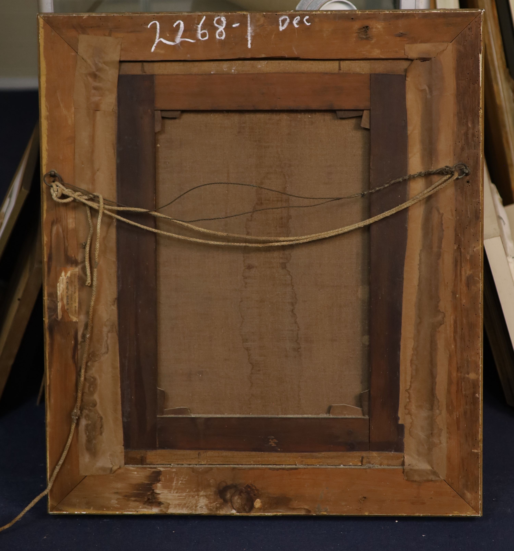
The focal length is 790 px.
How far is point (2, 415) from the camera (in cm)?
127.6
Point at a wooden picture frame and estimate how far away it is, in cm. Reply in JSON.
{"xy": [401, 265], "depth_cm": 97.5}
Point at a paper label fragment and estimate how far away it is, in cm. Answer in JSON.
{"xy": [68, 295], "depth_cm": 98.0}
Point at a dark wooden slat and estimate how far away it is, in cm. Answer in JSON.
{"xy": [386, 259], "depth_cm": 97.6}
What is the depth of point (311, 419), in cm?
99.1
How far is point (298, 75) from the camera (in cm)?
96.7
